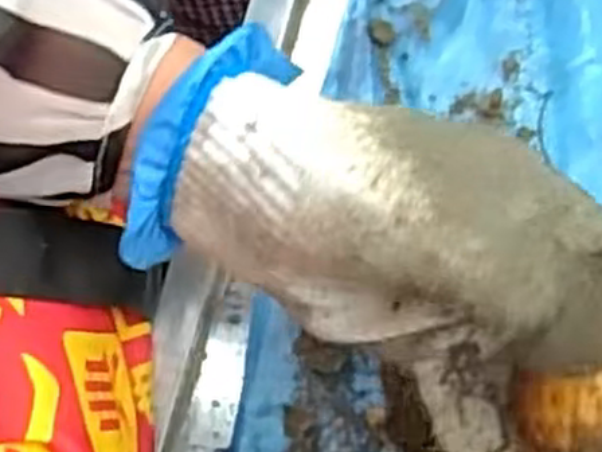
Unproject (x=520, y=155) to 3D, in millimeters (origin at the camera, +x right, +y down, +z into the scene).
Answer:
(62, -20, 286)

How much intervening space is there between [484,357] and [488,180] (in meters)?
0.062

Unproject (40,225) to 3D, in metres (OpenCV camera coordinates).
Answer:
(-0.086, 0.000, 0.333)

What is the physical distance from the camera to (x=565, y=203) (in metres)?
0.286

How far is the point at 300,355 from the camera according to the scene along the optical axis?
431mm

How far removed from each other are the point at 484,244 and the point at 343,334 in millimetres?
66

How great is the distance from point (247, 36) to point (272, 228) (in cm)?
5.9

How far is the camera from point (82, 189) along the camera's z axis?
0.311 m

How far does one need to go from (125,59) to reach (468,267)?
112mm

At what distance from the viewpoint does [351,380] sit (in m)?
0.427

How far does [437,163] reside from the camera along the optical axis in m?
0.267

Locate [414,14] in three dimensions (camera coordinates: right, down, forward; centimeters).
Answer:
(5.3, -9.8, 46.6)

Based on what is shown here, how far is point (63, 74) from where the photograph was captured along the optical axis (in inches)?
11.22

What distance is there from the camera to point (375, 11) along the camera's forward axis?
1.533 ft

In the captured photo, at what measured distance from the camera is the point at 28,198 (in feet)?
1.048

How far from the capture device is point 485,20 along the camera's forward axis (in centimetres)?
46.5

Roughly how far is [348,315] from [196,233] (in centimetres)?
5.2
